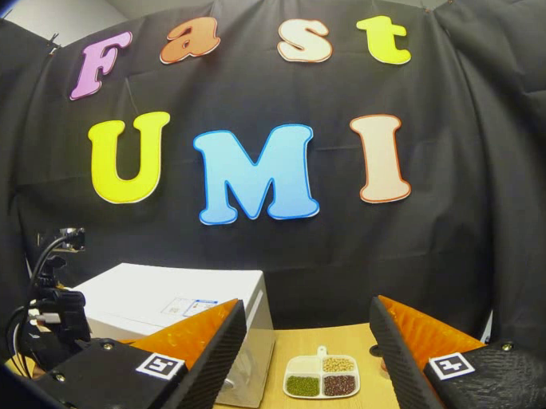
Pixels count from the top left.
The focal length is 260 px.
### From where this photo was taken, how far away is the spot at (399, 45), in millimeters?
605 mm.

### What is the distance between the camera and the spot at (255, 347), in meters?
0.391 m.

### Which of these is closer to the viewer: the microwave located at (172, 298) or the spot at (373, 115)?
The microwave located at (172, 298).

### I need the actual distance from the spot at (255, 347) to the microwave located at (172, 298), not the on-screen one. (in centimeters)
17.6 cm.

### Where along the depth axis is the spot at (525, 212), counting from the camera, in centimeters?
37.0 cm.

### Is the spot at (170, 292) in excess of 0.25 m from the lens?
Yes.

